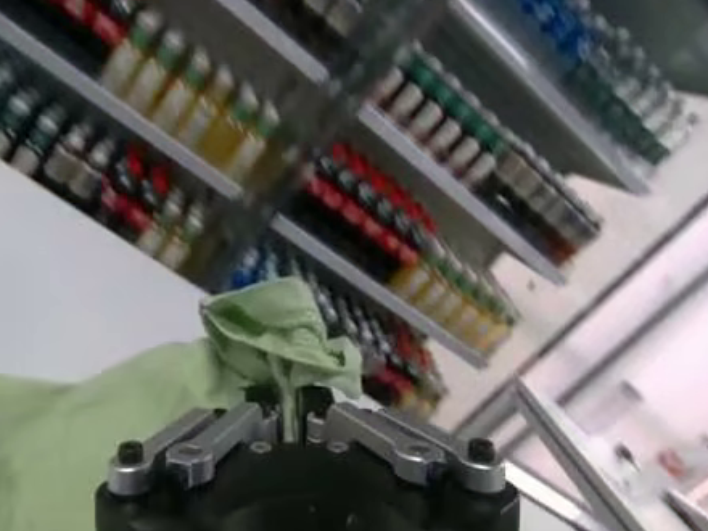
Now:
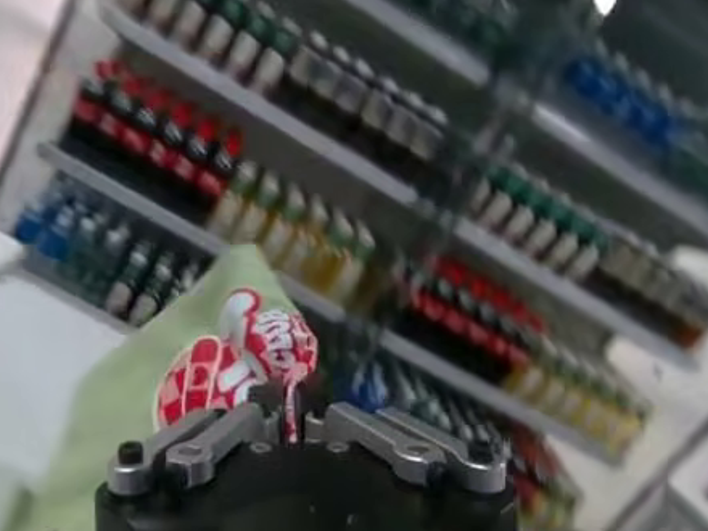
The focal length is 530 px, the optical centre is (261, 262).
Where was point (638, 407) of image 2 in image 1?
[508, 315]
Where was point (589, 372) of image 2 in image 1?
[471, 278]
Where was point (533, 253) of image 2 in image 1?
[435, 152]
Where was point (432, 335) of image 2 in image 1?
[326, 224]
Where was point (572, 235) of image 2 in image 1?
[475, 140]
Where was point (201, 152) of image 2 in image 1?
out of view
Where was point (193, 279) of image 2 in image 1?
[85, 141]
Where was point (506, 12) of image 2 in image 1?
out of view
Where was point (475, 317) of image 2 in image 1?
[372, 212]
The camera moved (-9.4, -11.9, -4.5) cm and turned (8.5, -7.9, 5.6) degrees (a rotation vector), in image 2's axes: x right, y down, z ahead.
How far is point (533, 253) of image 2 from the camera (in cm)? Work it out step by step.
Same point in image 1: (435, 152)
Lens distortion: small
Without the rotation = (435, 152) rotated by (-8.5, 7.9, -5.6) degrees = (507, 208)
Shift in y = 208 - 253 = -45 px
Pixels from centre = 208 - 262 = -54 px
Depth = (focal length * move down - pixels from centre * move ahead) / shift = (530 * (-11.9) - (-54) * (-4.5)) / (-45) = (-6307 - 243) / (-45) = -6550 / (-45) = 145.6 cm
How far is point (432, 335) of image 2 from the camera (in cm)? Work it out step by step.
Same point in image 1: (326, 224)
Lens distortion: small
Without the rotation = (326, 224) rotated by (-8.5, 7.9, -5.6) degrees = (402, 293)
Shift in y = 293 - 335 = -42 px
Pixels from centre = 293 - 262 = 31 px
Depth = (focal length * move down - pixels from centre * move ahead) / shift = (530 * (-11.9) - 31 * (-4.5)) / (-42) = (-6307 - (-139.5)) / (-42) = -6167.5 / (-42) = 146.8 cm
